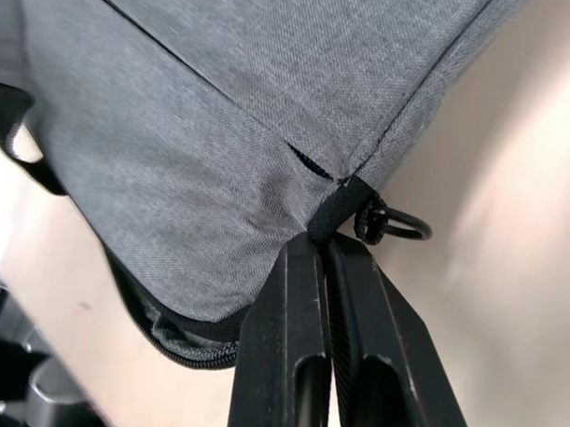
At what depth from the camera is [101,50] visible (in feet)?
0.442

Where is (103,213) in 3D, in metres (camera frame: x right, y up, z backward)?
(-0.068, 0.000, -0.137)

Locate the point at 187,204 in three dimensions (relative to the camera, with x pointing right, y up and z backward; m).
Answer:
(-0.030, 0.003, -0.113)

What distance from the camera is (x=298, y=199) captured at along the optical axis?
9.4 centimetres

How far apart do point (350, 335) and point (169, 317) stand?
83 mm

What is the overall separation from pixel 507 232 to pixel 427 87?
0.050 m

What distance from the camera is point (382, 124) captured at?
8.3 cm

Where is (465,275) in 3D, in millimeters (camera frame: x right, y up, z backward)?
(52, -18, -104)

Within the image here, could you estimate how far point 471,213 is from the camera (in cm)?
10.2

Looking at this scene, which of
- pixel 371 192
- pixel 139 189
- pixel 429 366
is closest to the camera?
pixel 429 366

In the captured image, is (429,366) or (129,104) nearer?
(429,366)

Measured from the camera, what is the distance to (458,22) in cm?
7.7

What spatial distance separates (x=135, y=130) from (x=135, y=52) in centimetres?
2.8

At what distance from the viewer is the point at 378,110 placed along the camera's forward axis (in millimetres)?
83

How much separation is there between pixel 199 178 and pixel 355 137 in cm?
4.9

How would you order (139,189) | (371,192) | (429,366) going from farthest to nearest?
(139,189), (371,192), (429,366)

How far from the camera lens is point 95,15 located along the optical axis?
0.138 meters

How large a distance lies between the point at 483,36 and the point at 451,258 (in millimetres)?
58

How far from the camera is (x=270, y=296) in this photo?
0.230ft

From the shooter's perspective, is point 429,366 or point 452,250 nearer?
point 429,366

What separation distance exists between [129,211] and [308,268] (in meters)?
0.079

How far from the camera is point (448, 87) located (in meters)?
0.082
